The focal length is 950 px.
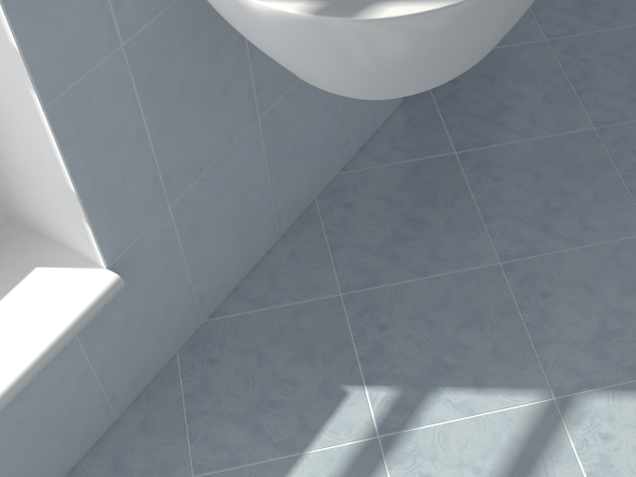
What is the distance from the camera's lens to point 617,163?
6.85ft

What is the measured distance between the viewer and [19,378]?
1.43 metres

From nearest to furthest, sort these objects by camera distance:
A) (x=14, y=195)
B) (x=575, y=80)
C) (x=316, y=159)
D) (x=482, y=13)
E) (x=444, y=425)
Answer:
(x=482, y=13) → (x=14, y=195) → (x=444, y=425) → (x=316, y=159) → (x=575, y=80)

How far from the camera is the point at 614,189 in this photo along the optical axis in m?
2.04

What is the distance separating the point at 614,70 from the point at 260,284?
1040 mm

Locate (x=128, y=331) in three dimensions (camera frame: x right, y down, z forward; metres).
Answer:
(-0.33, 0.16, 1.67)

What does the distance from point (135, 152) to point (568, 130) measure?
3.58 ft

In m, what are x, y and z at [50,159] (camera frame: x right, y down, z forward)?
(-0.38, -0.11, 1.39)

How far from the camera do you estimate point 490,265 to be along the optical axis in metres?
1.93

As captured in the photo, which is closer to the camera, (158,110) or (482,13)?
(482,13)

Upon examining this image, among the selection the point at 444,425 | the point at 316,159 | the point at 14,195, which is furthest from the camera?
the point at 316,159

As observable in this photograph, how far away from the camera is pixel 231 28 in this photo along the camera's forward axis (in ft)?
5.19

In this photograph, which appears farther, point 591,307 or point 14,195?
point 591,307

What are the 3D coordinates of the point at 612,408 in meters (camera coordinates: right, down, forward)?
(0.54, 0.31, 1.69)

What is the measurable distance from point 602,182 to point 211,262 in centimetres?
87

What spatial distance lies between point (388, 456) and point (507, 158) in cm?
79

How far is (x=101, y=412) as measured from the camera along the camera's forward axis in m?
1.70

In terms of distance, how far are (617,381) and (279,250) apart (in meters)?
0.73

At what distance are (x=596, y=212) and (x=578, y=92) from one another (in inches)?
15.2

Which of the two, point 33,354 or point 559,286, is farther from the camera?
point 559,286

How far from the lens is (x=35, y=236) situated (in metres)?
1.61

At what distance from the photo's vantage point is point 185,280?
176 centimetres

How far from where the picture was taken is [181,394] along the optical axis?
5.84ft
